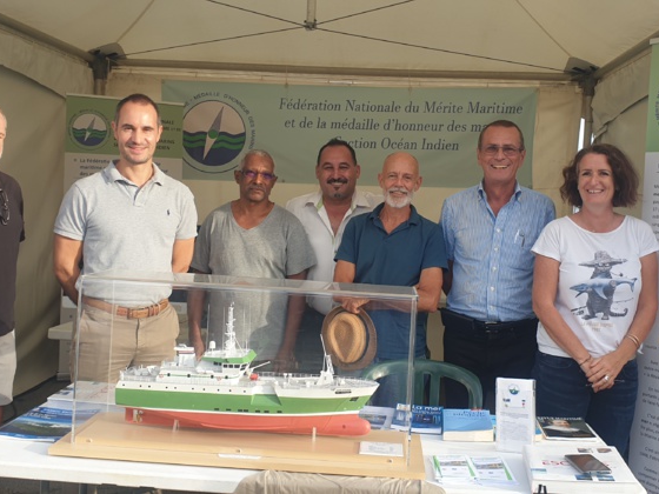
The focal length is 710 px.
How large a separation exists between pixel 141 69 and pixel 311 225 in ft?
11.3

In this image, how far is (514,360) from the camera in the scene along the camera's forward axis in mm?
3666

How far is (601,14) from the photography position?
4872 millimetres

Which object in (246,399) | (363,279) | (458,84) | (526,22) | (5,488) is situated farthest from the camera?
(458,84)

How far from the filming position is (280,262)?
359 cm

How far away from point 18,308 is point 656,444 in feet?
16.4

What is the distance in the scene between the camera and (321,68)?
22.0 feet

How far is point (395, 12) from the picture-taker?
5.58 m

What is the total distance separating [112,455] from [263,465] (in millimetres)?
488

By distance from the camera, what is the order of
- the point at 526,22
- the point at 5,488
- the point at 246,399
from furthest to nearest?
the point at 526,22
the point at 5,488
the point at 246,399

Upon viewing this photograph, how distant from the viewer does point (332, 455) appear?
2274mm

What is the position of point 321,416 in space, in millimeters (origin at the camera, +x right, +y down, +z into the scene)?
(-25, 562, 2338)

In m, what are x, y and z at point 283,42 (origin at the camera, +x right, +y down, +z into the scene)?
(-0.41, -1.81, 6.29)

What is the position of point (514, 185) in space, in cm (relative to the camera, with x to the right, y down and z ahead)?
(101, -34, 381)

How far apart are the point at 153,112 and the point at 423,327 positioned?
157 centimetres

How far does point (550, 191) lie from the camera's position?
267 inches

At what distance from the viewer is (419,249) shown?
3.44 metres

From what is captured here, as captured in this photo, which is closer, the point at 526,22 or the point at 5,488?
the point at 5,488

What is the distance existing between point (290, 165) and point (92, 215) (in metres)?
3.95

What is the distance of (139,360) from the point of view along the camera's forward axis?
2.38m

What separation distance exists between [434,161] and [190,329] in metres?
4.86

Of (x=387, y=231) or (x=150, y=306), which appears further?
(x=387, y=231)
